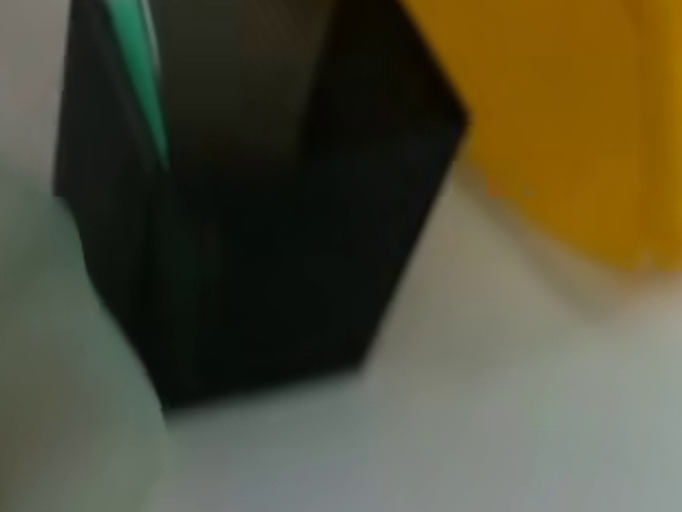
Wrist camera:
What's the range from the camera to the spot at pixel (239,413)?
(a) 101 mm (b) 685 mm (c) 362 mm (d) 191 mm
(c)
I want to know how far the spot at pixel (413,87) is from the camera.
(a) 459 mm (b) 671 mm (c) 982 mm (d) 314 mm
(d)
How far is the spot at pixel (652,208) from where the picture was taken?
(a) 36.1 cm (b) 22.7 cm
(a)
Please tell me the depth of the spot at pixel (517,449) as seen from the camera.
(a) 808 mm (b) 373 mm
(b)
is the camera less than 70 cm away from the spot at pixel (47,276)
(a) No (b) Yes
(b)
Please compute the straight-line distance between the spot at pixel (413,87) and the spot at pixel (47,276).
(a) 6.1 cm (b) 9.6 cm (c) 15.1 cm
(b)
